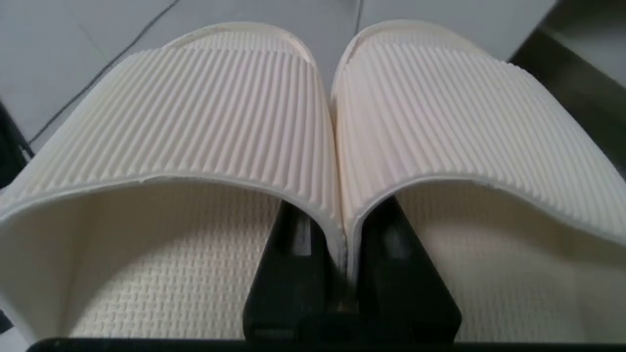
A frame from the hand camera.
How far away from the viewer does the surface at (420,57) sit (centimeters)? -> Around 13.3 cm.
Determine the distance from the surface at (198,20) to the surface at (420,52). (in centimeters) -> Around 107.0 cm.
What's the camera depth reading for the surface at (83,260) (centimeters)? -> Around 12.1 cm.
